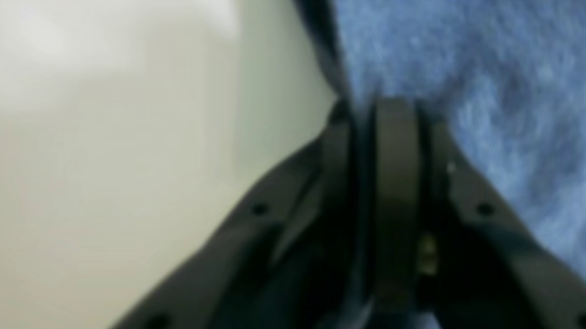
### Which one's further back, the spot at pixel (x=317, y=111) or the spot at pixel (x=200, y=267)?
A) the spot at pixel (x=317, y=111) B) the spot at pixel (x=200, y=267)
A

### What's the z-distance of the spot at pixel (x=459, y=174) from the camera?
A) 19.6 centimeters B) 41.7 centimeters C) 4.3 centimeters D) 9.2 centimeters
D

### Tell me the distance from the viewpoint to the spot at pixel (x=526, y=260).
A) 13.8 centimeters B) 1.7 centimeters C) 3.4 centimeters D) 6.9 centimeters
D

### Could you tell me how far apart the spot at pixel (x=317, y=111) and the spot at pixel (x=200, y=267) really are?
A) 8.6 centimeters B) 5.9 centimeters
B

